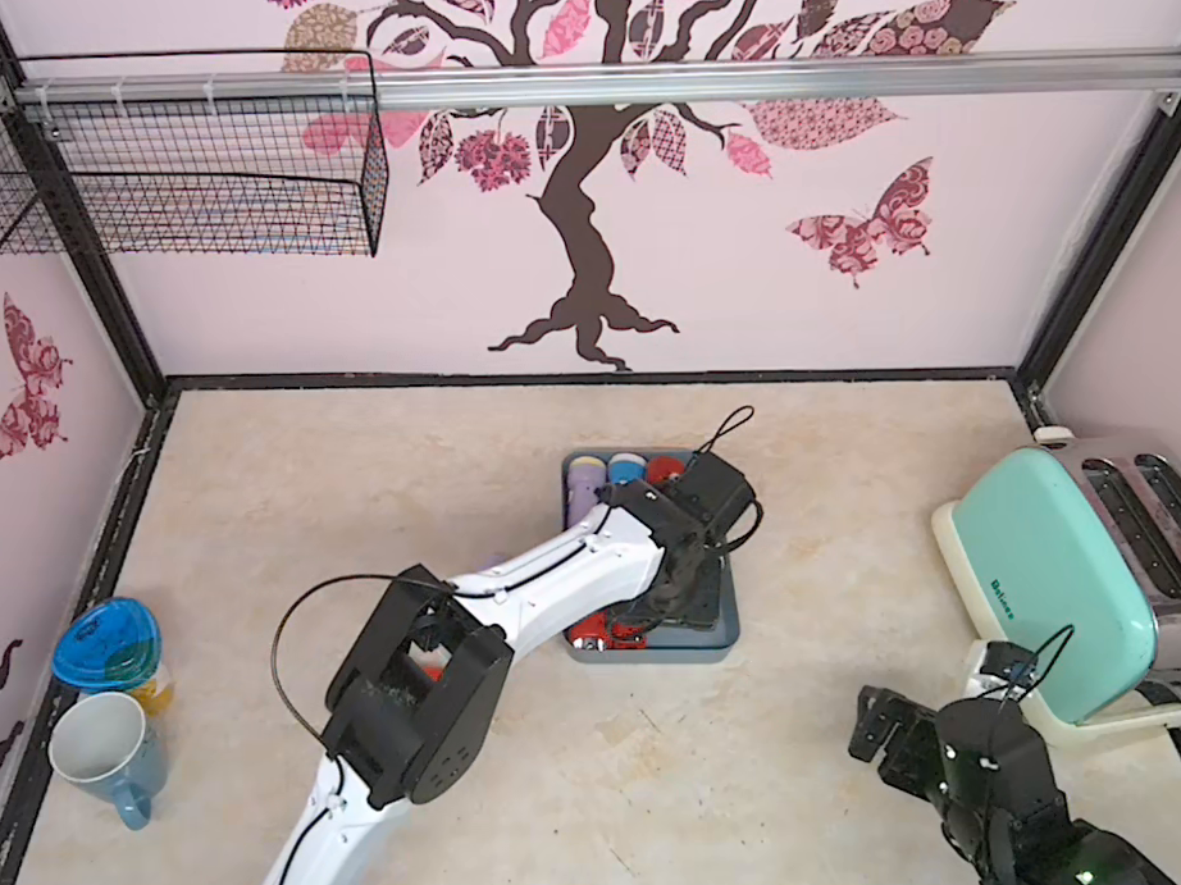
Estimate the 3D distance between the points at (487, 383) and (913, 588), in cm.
58.9
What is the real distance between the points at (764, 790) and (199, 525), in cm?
69.6
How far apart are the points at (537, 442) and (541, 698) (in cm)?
34.6
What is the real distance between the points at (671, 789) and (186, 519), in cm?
63.7
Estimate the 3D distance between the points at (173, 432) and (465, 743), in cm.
77.4
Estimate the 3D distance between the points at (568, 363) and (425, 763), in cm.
77.0
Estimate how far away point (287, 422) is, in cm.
120.4
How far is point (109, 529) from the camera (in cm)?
114.7
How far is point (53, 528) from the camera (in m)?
1.028
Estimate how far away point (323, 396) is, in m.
1.240
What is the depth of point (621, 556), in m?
0.672
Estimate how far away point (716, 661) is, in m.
0.978
